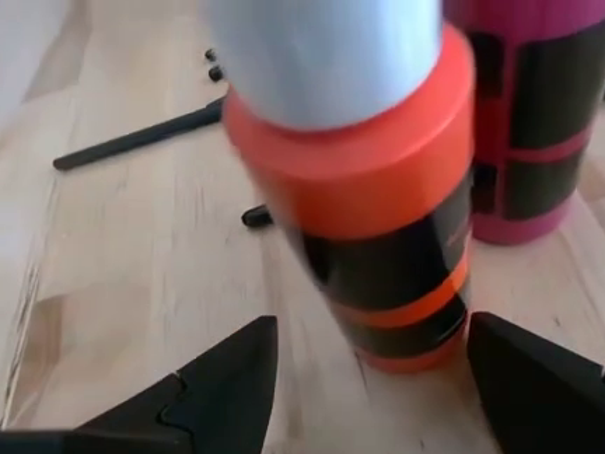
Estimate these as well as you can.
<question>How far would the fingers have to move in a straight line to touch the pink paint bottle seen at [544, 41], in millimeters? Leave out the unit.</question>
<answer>68</answer>
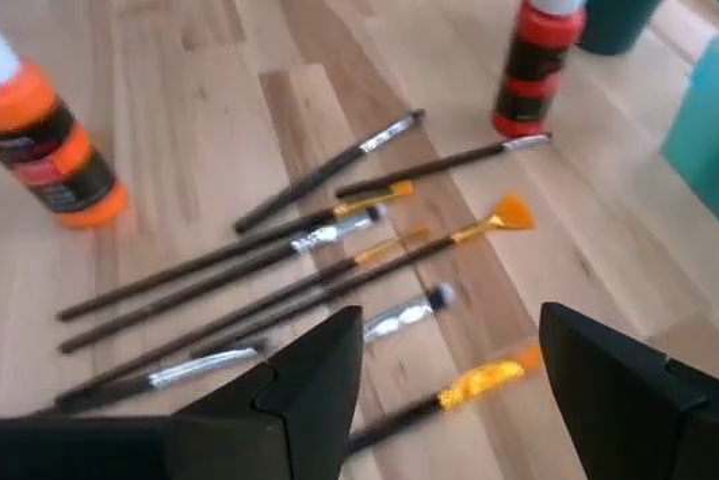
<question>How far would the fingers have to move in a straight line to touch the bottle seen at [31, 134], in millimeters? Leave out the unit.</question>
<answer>187</answer>
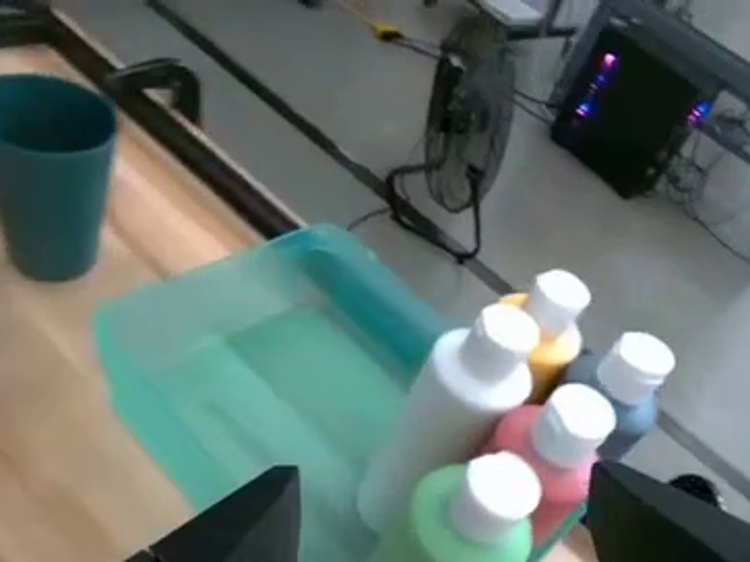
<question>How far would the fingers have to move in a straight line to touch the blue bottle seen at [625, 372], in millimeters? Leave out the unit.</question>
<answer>220</answer>
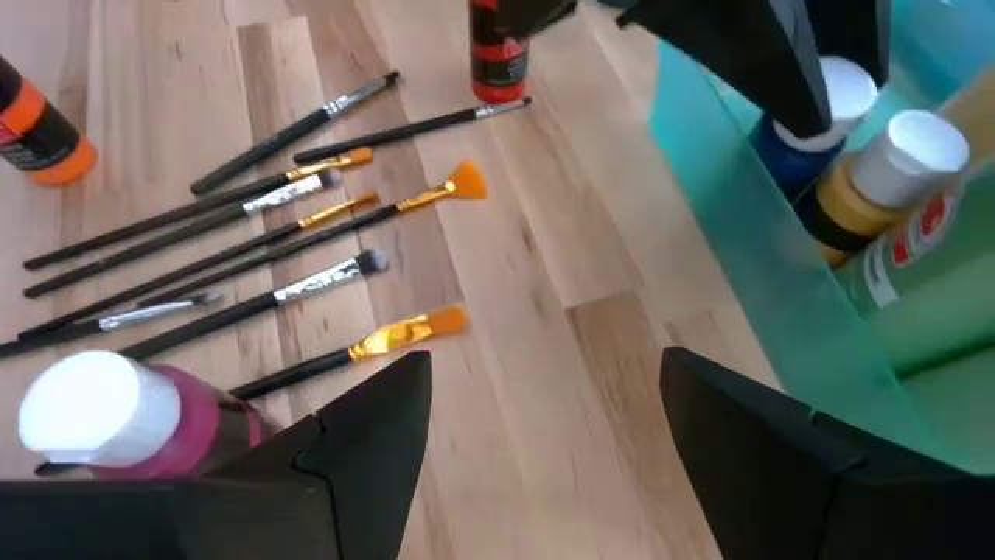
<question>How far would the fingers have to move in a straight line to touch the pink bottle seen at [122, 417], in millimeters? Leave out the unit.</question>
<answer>106</answer>
